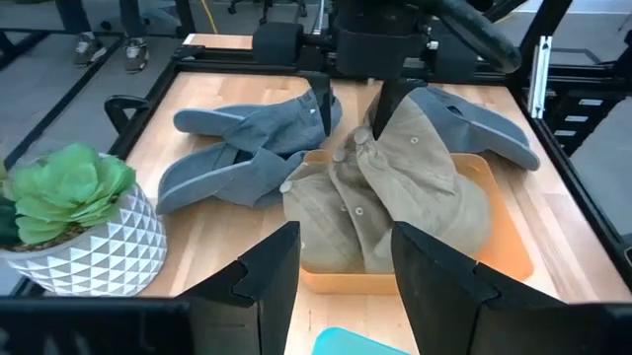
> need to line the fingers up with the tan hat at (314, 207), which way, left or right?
Left.
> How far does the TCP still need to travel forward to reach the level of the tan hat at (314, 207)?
About 20.9cm.
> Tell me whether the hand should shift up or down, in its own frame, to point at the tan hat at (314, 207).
Down.
